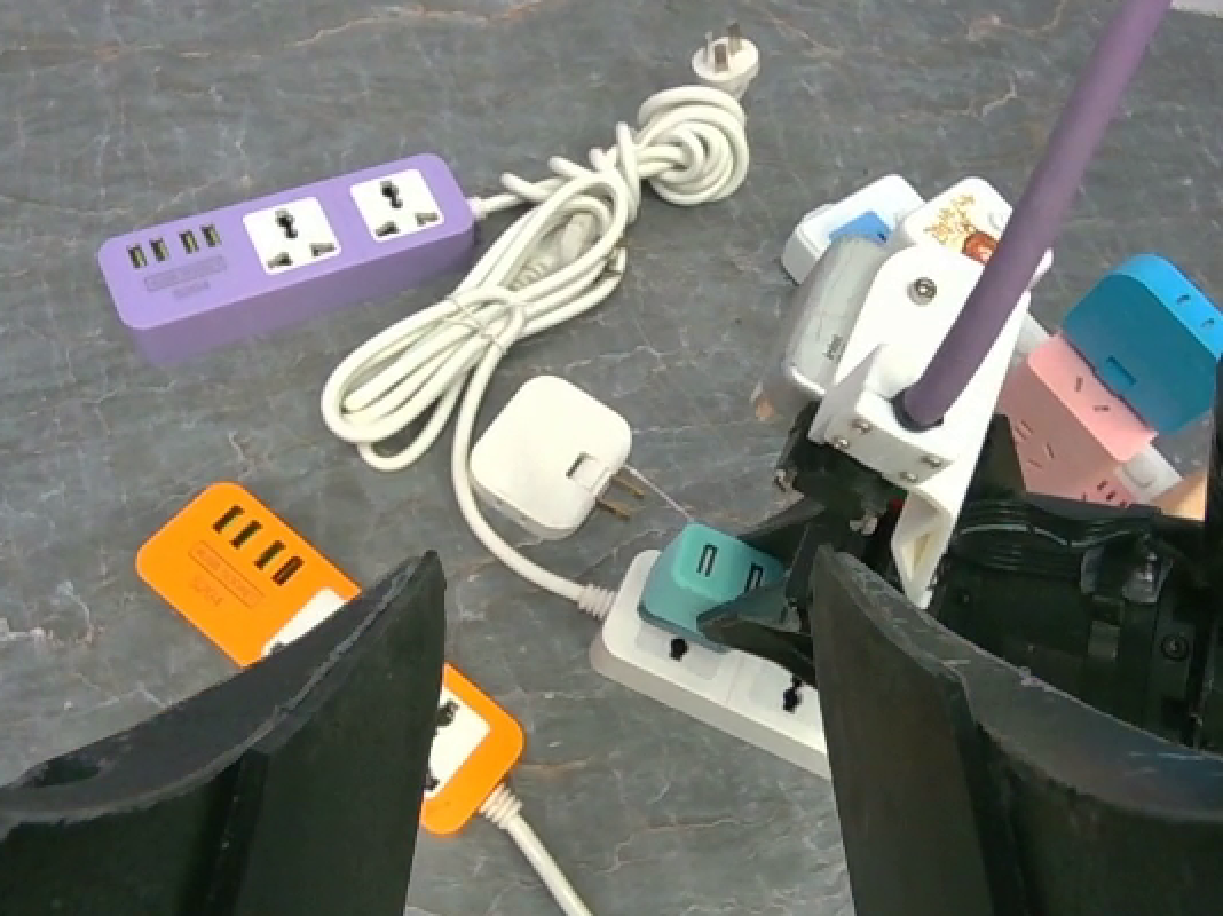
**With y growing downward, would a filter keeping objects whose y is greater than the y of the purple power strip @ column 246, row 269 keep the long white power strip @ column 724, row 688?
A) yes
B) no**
A

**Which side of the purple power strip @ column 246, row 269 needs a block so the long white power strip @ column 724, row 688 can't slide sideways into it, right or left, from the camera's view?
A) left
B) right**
B

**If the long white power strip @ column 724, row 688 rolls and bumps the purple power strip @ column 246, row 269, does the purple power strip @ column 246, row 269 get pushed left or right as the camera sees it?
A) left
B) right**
A

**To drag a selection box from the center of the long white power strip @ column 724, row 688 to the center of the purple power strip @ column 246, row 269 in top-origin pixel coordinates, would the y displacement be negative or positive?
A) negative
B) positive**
A

